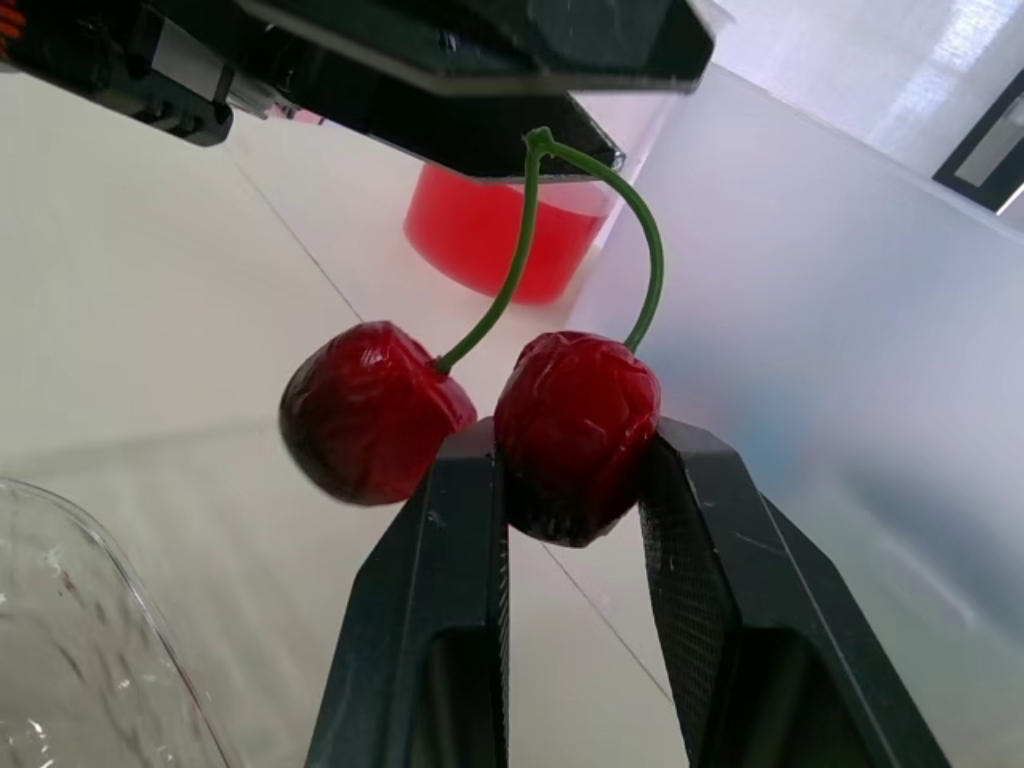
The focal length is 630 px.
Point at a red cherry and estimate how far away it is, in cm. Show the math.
Location: (372, 412)
Edge pixels: (309, 477), (430, 356)
Span in pixels = √((430 − 309)² + (477 − 356)²) = 171 px
Actual span ≈ 2.7 cm
Distance from the camera = focal length × actual span / span in pixels = 630 × 2.7 / 171 = 9.9 cm
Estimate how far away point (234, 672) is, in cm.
20.7
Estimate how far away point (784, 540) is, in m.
0.06
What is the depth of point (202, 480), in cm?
26.4
